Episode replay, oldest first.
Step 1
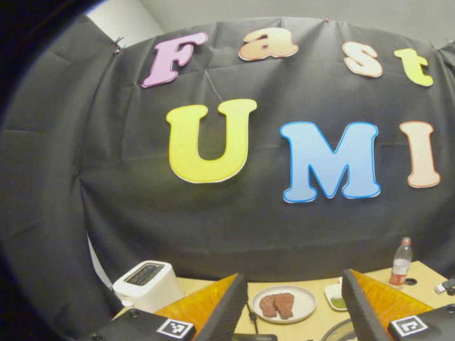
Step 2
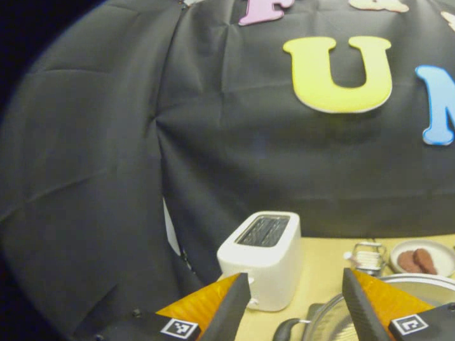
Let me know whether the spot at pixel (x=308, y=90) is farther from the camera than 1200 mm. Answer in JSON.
{"answer": false}
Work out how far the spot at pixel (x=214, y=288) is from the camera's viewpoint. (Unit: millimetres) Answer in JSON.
{"answer_mm": 113}
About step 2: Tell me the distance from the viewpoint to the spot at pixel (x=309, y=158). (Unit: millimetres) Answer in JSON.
{"answer_mm": 577}
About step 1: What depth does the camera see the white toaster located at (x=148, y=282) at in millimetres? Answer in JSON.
{"answer_mm": 506}
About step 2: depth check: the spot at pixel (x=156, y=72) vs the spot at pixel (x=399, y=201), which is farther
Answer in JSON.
{"answer": "spot at pixel (x=156, y=72)"}
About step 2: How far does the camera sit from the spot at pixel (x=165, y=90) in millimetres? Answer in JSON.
{"answer_mm": 744}
